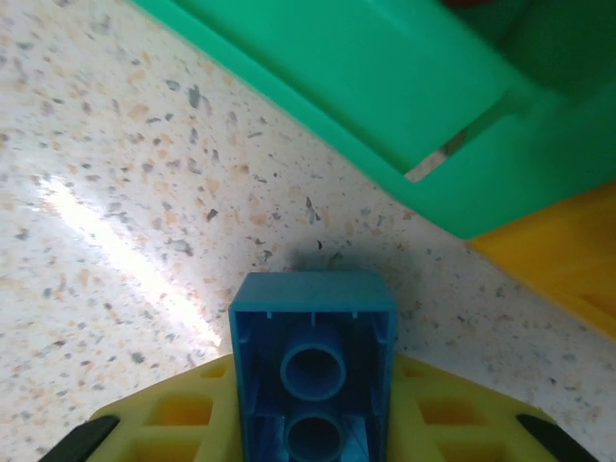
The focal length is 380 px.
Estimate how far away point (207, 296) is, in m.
0.10
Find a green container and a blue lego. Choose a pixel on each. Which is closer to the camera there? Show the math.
Green container: at (386, 77), depth ≈ 5.2 cm
Blue lego: at (313, 332), depth ≈ 7.9 cm
Comparison: 5.2 < 7.9
Answer: green container
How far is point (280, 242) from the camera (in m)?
0.10
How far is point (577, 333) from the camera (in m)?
0.10
